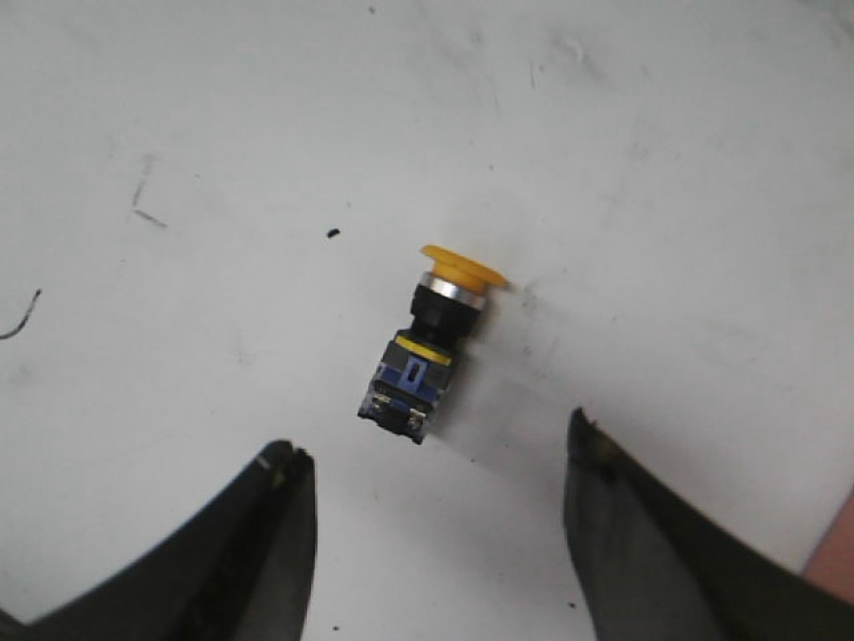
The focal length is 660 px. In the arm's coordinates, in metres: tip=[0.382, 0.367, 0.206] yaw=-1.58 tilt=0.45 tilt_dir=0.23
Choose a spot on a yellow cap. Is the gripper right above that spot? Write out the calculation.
Yellow cap: at (455, 267)
Spot straight below the gripper: (483, 407)
Offset right in the picture: about -0.008 m
Offset up in the picture: about 0.058 m
Picture right, in the arm's axes = (cos(yaw), sin(yaw)) = (cos(-1.58), sin(-1.58)) = (-0.009, -1.000)
Picture up, in the arm's axes = (-sin(yaw), cos(yaw)) = (1.000, -0.009)
Move = offset right * picture right + offset up * picture up = -0.008 * (-0.009, -1.000) + 0.058 * (1.000, -0.009) = (0.058, 0.007) m
Target = tip + move = (0.382, 0.367) + (0.058, 0.007) = (0.440, 0.374) m
Length of the move = sqrt(0.058^2 + 0.007^2) = 0.058 m
Lined up (within 0.02 m)? 0.058 >= 0.02, so no
